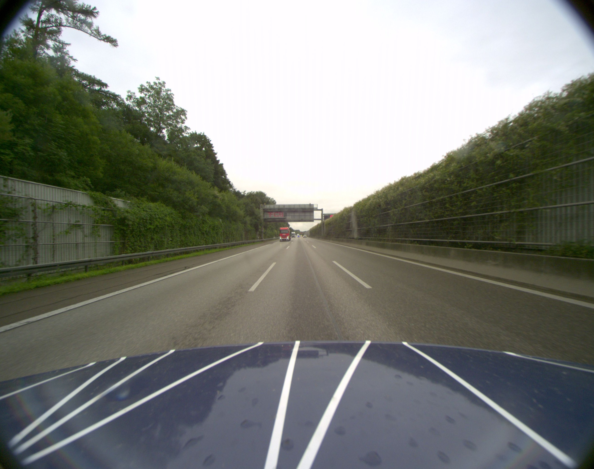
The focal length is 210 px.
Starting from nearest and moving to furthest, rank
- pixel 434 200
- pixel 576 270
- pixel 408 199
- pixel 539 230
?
pixel 576 270, pixel 539 230, pixel 434 200, pixel 408 199

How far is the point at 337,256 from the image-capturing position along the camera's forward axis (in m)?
14.9

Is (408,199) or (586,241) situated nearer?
(586,241)

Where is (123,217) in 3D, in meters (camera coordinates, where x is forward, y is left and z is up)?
(13.00, 10.88, 1.23)

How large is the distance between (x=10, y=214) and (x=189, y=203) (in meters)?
12.6

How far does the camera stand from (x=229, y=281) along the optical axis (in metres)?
7.91

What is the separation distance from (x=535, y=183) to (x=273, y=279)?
338 inches

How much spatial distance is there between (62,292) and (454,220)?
14940mm

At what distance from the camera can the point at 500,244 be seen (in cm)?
723

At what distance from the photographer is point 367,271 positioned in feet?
29.1

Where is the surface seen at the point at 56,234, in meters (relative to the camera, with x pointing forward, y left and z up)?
(10.27, 11.88, 0.10)

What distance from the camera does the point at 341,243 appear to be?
2938 cm

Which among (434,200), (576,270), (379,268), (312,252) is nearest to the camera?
(576,270)

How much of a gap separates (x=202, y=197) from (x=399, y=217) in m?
20.0

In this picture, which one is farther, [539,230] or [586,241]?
[539,230]

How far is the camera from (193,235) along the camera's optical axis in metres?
22.0

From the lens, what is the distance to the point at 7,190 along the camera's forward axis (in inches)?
336

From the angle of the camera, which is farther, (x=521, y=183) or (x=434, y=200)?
(x=434, y=200)

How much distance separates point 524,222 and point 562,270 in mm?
2214

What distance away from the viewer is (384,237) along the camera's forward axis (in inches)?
653

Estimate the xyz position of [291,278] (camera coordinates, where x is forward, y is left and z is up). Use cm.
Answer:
(799, 25, -160)

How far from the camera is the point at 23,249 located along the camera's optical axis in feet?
28.7

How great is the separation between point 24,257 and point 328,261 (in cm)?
1404
